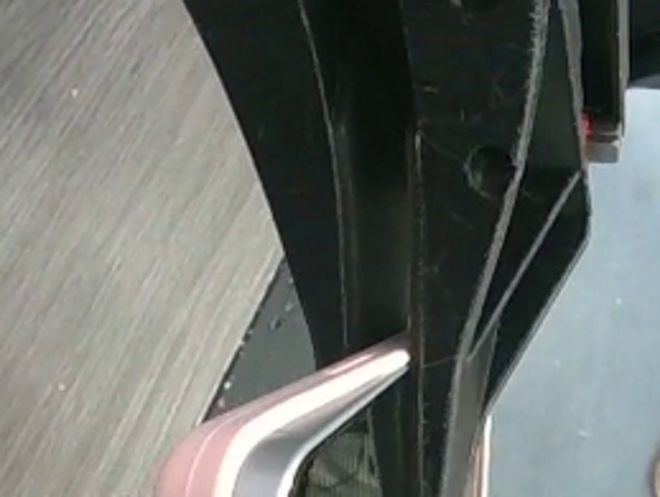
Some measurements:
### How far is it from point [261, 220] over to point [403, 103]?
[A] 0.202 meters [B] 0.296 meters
A

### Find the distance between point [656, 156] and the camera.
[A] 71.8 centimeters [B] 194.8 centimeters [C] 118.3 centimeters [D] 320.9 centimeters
A

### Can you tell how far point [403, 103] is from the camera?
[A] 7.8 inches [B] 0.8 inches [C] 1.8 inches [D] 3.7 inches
A

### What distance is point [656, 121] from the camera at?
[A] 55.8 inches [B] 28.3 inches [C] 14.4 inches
B

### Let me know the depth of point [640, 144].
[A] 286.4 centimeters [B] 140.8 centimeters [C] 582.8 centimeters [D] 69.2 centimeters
D

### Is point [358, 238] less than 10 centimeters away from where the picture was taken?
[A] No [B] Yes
A

